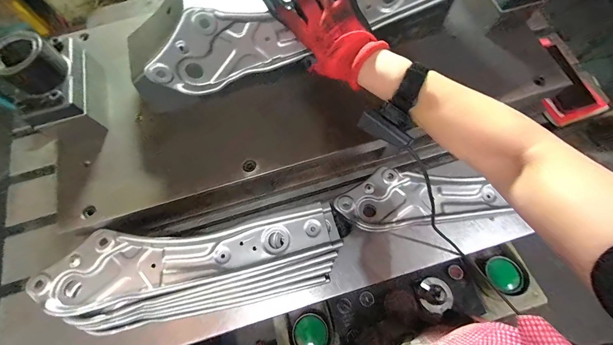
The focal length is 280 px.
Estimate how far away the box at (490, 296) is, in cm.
58.1
